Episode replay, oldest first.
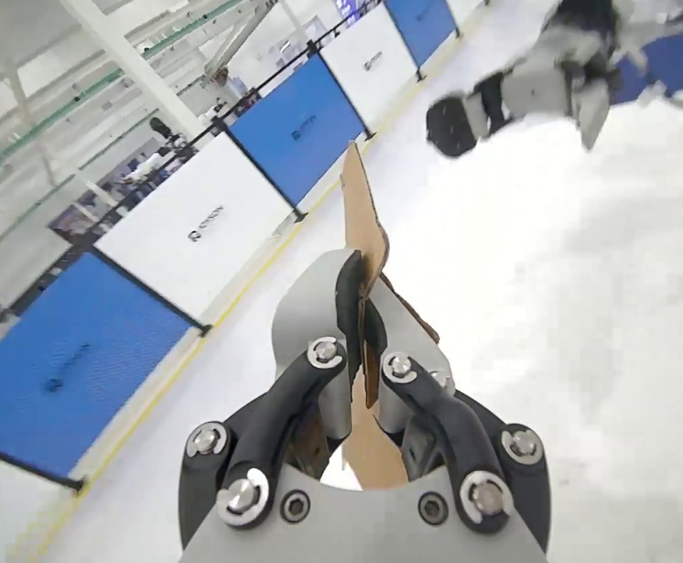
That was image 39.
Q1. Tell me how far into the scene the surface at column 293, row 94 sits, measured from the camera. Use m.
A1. Approximately 3.25 meters

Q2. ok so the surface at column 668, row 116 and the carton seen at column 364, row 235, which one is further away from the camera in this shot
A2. The surface at column 668, row 116

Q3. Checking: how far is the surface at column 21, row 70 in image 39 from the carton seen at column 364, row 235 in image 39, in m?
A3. Approximately 5.89 meters

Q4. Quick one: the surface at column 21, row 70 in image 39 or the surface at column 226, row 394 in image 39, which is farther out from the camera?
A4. The surface at column 21, row 70 in image 39

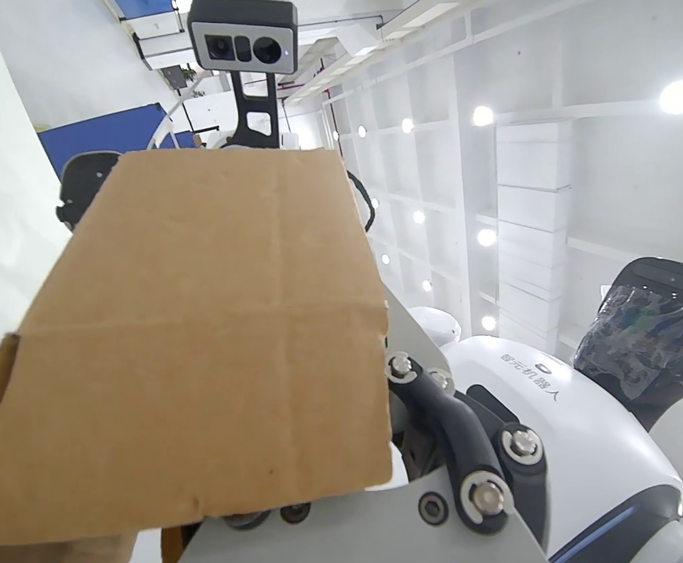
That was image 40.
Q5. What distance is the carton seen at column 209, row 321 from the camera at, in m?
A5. Approximately 0.06 meters

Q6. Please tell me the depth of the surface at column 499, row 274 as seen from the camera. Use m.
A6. Approximately 6.54 meters

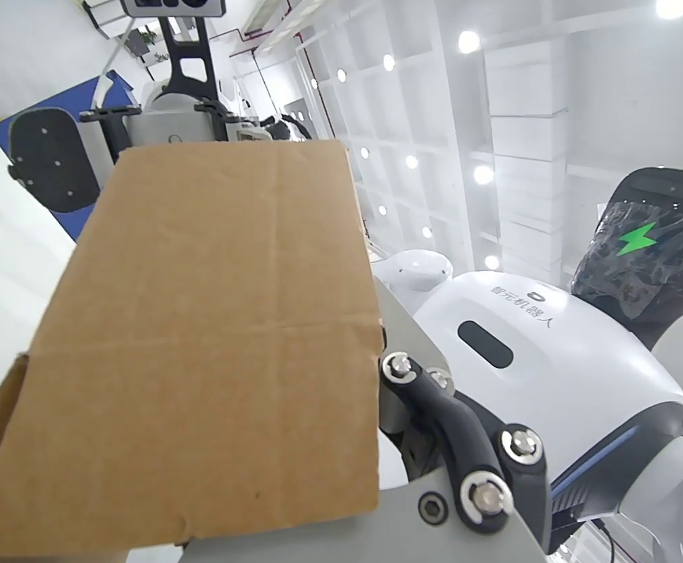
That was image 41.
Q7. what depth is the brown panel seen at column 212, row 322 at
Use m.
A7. Approximately 0.07 meters

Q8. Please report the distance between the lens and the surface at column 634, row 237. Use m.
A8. Approximately 0.39 meters

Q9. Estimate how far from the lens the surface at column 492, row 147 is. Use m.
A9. Approximately 6.00 meters

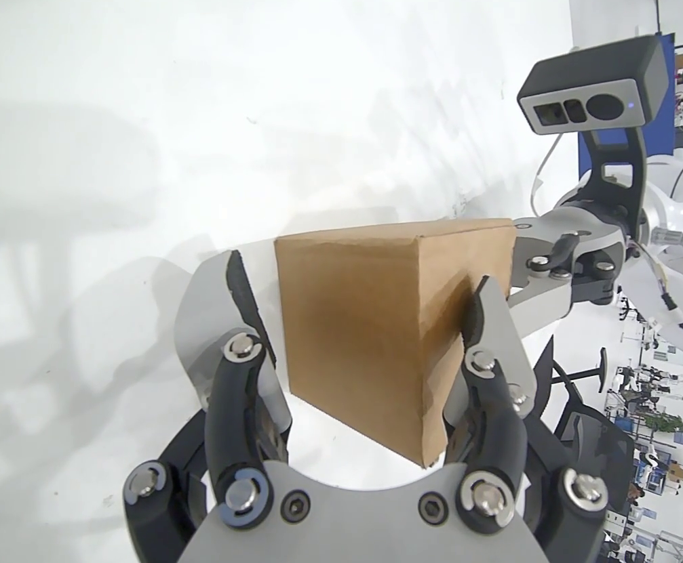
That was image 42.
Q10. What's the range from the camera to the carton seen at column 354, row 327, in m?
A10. Approximately 0.12 meters

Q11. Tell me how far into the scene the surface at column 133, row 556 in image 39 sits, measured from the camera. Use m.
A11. Approximately 1.58 meters

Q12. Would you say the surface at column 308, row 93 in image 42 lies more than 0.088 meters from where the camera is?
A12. Yep

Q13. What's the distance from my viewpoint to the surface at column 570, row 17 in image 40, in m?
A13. Approximately 4.12 meters

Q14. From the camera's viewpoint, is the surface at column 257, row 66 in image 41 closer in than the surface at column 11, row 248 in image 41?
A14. Nope

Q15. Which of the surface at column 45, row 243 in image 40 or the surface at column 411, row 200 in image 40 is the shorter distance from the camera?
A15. The surface at column 45, row 243 in image 40

